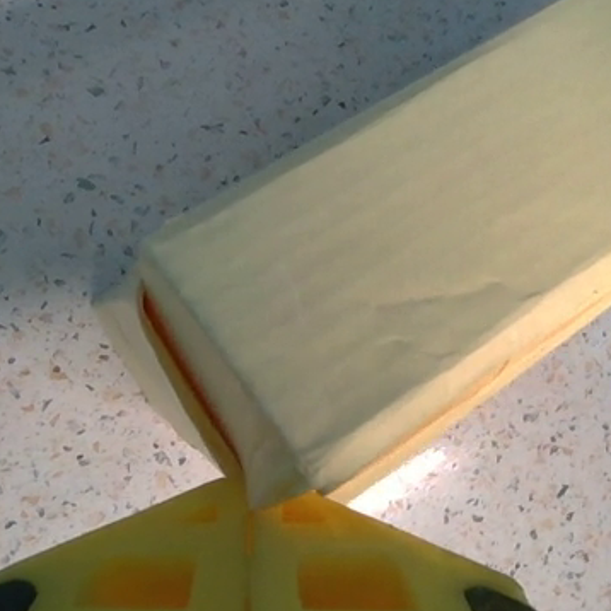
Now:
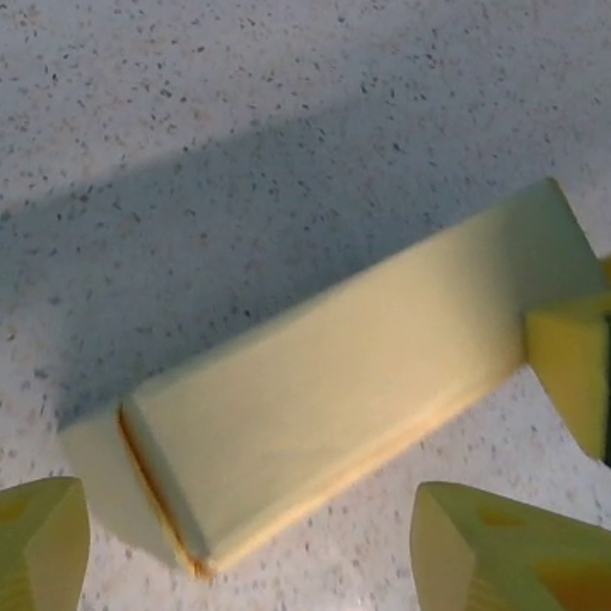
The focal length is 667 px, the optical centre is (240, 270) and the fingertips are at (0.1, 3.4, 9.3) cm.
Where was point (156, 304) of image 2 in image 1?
[226, 94]
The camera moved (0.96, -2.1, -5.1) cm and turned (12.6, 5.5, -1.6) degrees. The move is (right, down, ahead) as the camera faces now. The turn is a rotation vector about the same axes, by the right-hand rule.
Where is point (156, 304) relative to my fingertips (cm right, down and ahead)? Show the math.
Match in image 1: (226, 94)
Lens distortion: small
Without the rotation = (226, 94) rotated by (-12.6, -5.5, 1.6) degrees = (166, 243)
Disparity in y = 243 - 304 = -61 px
Pixels from centre = 243 - 270 = -27 px
Depth = (focal length * move down - pixels from centre * move ahead) / disparity = (667 * (-2.1) - (-27) * (-5.1)) / (-61) = (-1400.7 - 137.7) / (-61) = -1538.4 / (-61) = 25.2 cm
Right of the camera = (x - centre x) * depth / focal length = (156 - 240) * 25.2 / 667 = -3.2 cm
Down from the camera = (y - centre y) * depth / focal length = (304 - 270) * 25.2 / 667 = 1.3 cm
Offset = (right, down, depth) - fingertips = (-3.2, 1.3, 25.2) - (0.1, 3.4, 9.3) = (-3.3, -2.1, 15.9) cm
Between the fingers? no
